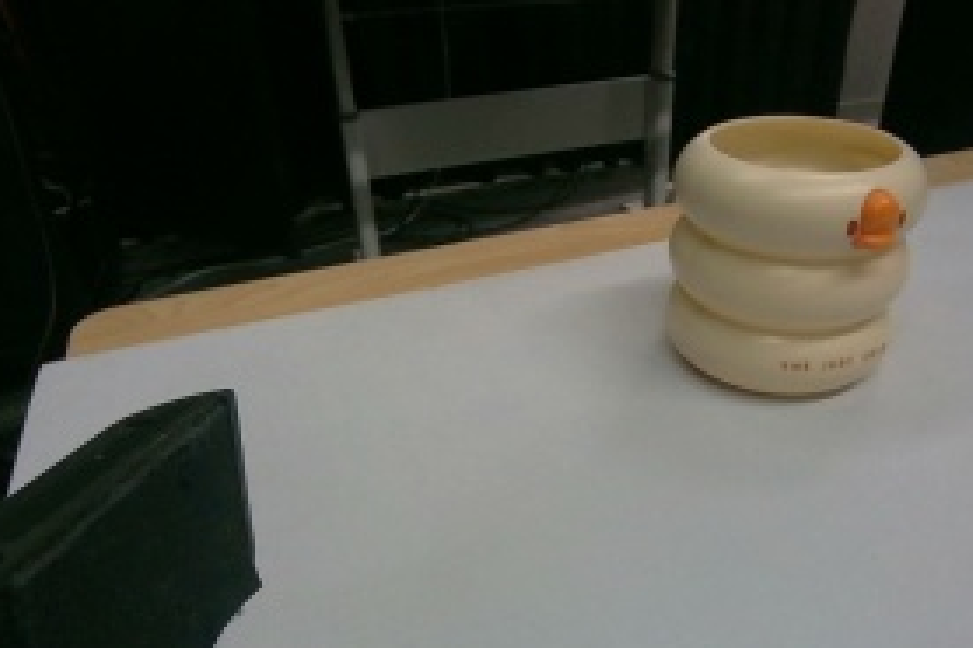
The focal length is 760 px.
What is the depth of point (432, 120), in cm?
168.9
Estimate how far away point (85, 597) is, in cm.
6.2
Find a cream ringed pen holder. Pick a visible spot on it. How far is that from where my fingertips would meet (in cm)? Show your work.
Where the fingertips would meet: pixel (619, 437), depth ~ 11.2 cm
Cream ringed pen holder: pixel (799, 187), depth ~ 28.4 cm
Forward = object depth - fingertip depth = 28.4 - 11.2 = 17.2 cm
Right of the fingertips ~ 8.4 cm
Down from the fingertips ~ -8.4 cm
Distance = sqrt(forward**2 + right**2 + down**2) = sqrt(17.2**2 + 8.4**2 + (-8.4)**2) = 20.9 cm
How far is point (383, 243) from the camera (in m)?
1.934
